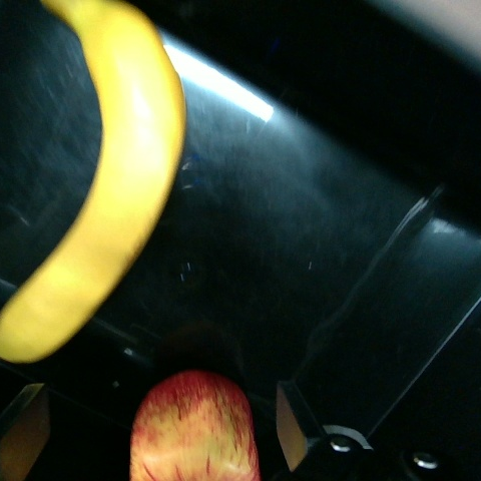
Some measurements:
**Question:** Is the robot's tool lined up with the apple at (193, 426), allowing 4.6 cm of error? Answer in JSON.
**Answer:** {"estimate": true}

